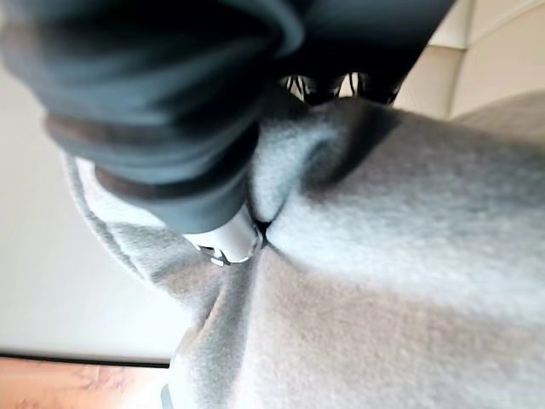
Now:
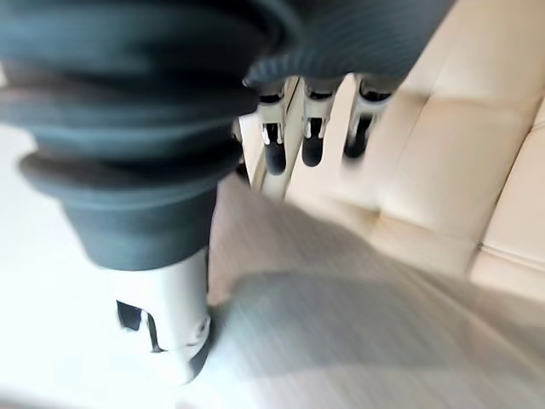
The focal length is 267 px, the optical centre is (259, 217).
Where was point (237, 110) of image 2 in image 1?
on the gripper
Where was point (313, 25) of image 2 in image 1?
on the gripper
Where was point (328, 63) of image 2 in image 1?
on the gripper
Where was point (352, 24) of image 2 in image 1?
on the gripper
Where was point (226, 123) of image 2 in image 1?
on the gripper
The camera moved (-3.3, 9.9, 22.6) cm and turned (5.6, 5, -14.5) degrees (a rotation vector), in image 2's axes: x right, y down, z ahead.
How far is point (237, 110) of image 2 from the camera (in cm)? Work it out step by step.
Same point in image 1: it moves with the camera, so can't triangulate
Depth by eye ≈ 6.5 cm
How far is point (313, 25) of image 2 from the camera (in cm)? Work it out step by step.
Same point in image 1: it moves with the camera, so can't triangulate
Depth by eye ≈ 6.2 cm
